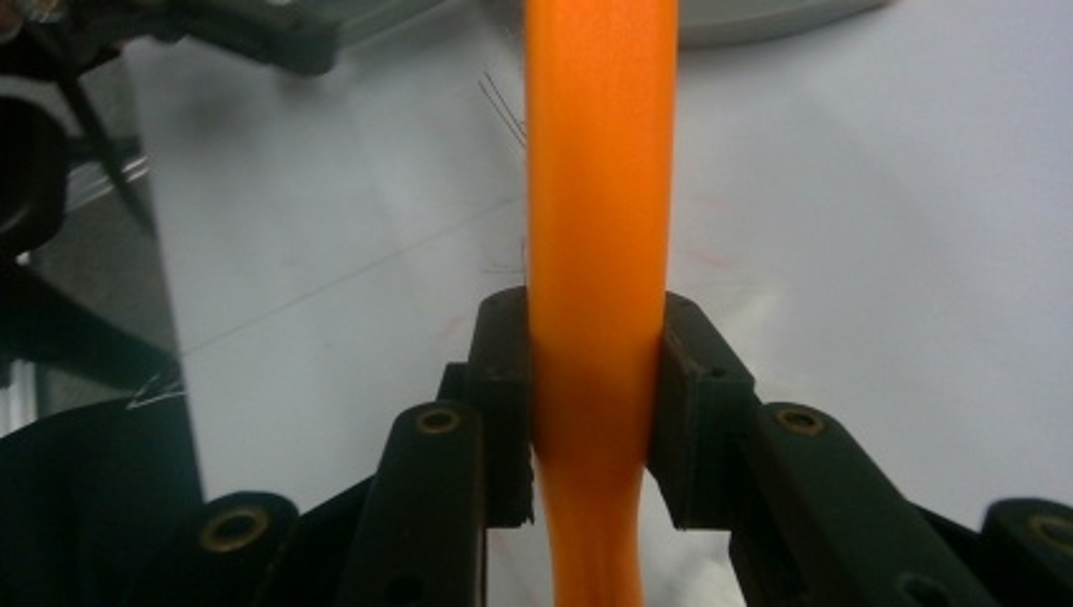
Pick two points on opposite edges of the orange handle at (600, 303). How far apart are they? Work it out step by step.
Physical size ~ 2.1 cm
Edge pixels: (530, 303), (661, 303)
Size in pixels = 661 - 530 = 131 px
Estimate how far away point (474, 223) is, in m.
0.23
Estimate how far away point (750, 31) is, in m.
0.22
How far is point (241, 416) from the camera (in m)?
0.22
